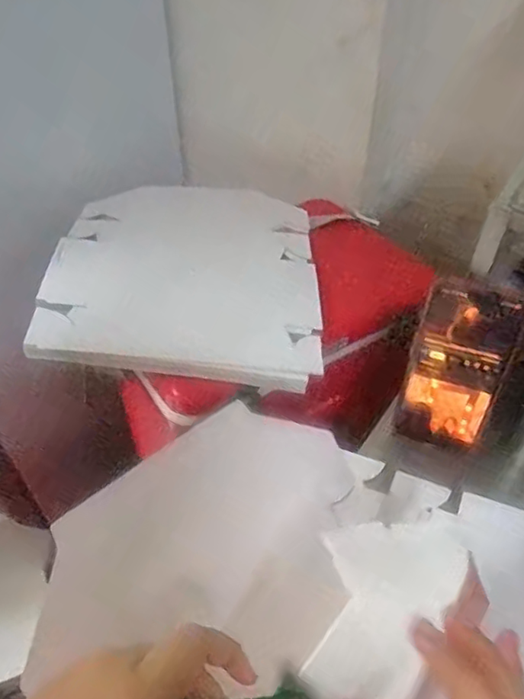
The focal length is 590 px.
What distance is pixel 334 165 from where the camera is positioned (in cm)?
82.6

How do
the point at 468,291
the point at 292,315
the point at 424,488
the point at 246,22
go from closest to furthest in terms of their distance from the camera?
the point at 468,291 < the point at 424,488 < the point at 292,315 < the point at 246,22

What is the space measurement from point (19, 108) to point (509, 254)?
2.359 ft

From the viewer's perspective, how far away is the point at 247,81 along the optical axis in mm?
823

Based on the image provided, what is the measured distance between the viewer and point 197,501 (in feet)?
1.284

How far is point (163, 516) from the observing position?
376 mm

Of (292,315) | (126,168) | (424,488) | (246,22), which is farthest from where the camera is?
(126,168)

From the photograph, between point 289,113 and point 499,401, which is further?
point 289,113

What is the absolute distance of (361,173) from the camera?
813 millimetres

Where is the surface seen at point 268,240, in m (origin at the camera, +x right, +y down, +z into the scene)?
(0.006, -0.131, 0.731)

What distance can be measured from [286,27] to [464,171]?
295 millimetres

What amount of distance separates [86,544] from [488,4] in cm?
73.2

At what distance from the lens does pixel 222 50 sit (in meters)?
0.814

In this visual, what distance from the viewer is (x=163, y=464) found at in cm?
38.9

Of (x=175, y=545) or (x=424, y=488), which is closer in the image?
(x=175, y=545)

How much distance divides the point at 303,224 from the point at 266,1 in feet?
0.883

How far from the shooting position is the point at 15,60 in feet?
2.718

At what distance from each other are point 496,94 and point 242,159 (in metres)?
0.335

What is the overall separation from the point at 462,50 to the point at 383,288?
0.297m

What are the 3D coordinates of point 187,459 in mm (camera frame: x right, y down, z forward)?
(-52, 77, 401)

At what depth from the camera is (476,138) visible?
0.810 meters

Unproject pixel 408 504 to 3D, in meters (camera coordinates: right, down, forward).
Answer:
(0.129, 0.138, 0.522)
